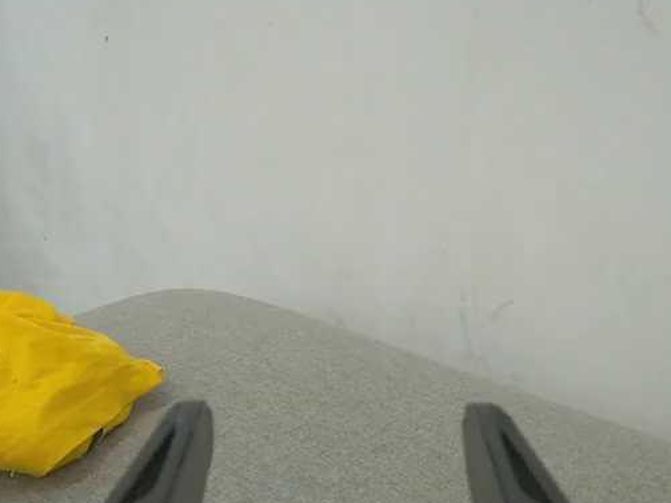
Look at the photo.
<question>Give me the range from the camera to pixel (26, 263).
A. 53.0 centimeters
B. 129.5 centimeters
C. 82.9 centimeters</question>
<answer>B</answer>
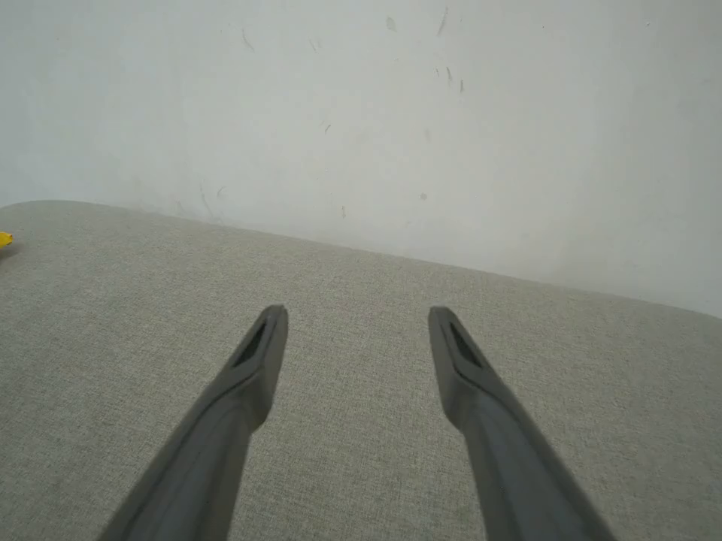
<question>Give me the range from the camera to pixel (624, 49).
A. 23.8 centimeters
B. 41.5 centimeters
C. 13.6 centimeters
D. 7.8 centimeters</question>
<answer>B</answer>
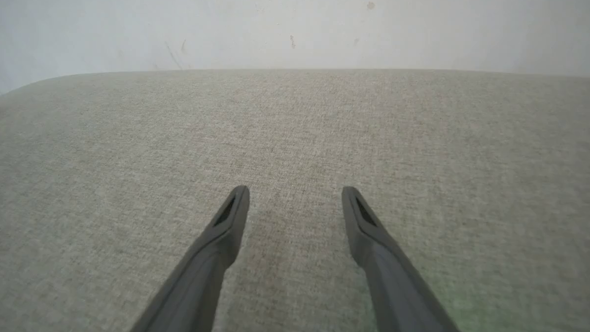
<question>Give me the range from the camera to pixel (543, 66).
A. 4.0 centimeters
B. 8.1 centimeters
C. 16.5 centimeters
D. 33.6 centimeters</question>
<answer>D</answer>
